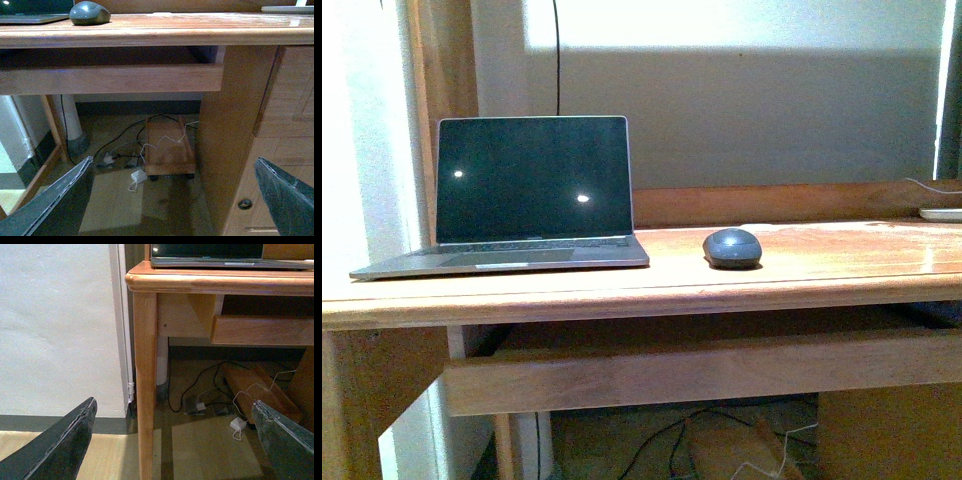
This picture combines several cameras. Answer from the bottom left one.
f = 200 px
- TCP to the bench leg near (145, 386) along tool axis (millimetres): 251
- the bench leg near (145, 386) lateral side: left
